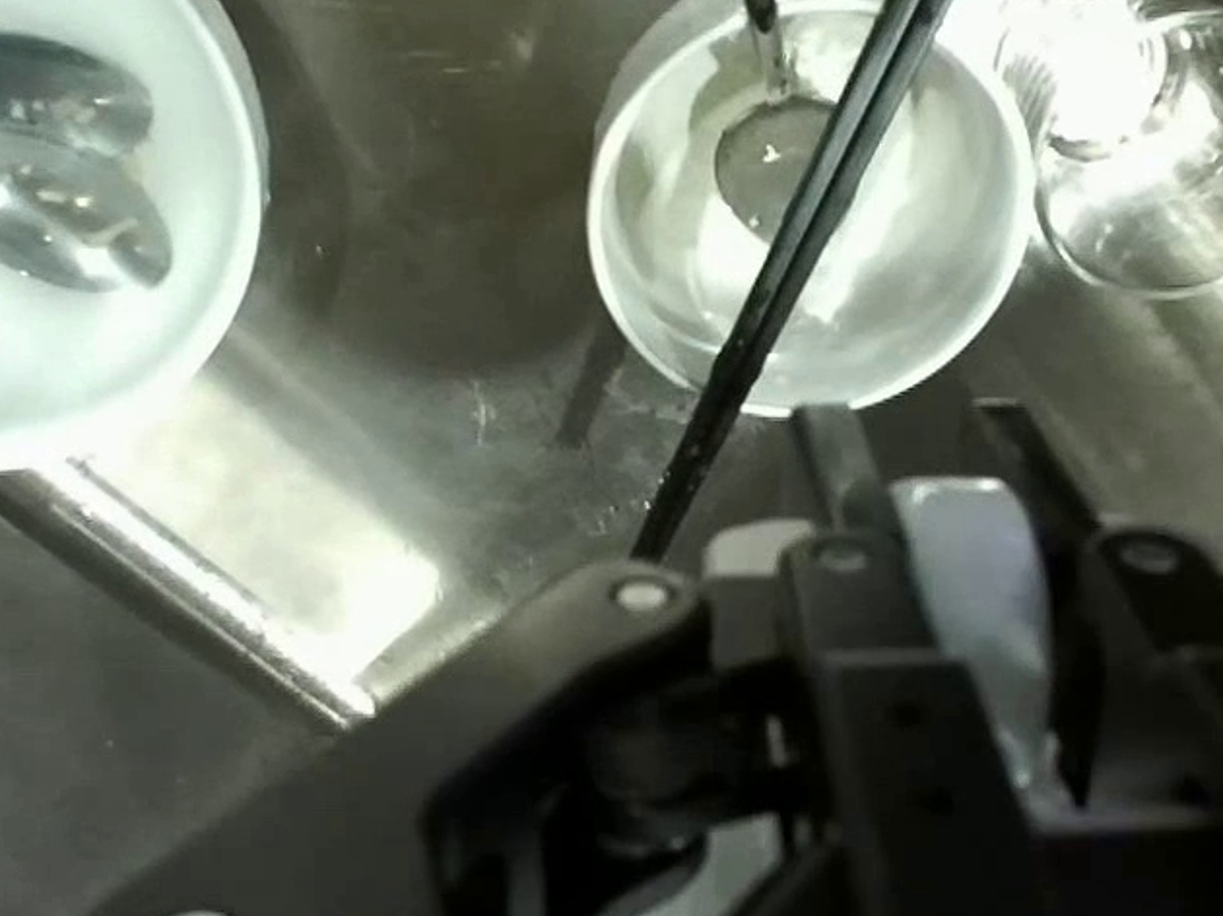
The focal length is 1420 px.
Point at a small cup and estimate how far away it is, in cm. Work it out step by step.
Position in the image: (1177, 92)
Opposite edges: (1114, 286), (1197, 1)
Apparent span = √((1197 − 1114)² + (286 − 1)²) = 297 px
Real span ≈ 8.8 cm
Distance from the camera = focal length × real span ÷ apparent span = 1420 × 8.8 ÷ 297 = 42.1 cm
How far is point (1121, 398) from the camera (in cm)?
45.2
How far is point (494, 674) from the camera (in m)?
0.112
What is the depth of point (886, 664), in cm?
10.1
